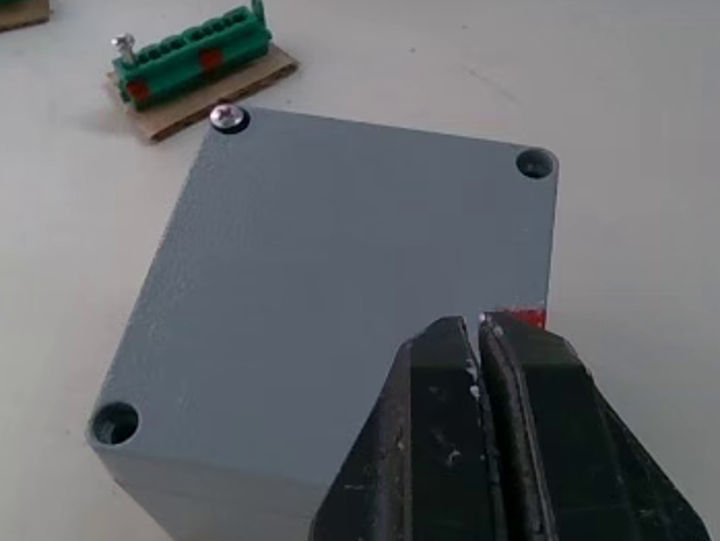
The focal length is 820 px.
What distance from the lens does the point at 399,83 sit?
0.249m

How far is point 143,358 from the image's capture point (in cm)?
13.8

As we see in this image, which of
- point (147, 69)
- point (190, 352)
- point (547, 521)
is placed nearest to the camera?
point (547, 521)

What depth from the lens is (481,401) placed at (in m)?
0.074

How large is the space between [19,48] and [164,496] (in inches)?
7.01

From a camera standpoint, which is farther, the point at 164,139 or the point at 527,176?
the point at 164,139

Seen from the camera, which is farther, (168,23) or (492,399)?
(168,23)

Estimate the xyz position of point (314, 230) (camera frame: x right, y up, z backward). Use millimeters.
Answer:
(-8, 7, -150)

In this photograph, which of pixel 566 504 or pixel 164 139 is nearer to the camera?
pixel 566 504

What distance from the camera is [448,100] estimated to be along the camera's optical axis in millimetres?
245

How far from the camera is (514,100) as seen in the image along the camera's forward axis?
0.244 metres

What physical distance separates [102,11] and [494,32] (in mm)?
129

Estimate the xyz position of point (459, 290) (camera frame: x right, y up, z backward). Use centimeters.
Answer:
(1.7, -0.3, -14.2)

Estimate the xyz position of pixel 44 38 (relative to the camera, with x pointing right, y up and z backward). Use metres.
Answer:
(-0.101, 0.075, -0.266)

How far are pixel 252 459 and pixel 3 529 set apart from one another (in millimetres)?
86

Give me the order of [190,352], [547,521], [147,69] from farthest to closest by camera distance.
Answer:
[147,69]
[190,352]
[547,521]

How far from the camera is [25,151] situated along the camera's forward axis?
0.795 feet

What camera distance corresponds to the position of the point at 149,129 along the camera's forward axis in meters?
0.237

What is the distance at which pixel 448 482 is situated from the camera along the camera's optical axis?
0.064 metres

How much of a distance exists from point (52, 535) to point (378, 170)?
10.6cm

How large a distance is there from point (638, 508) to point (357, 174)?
104mm

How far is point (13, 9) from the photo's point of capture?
0.869 ft

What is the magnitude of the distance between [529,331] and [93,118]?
0.650 ft
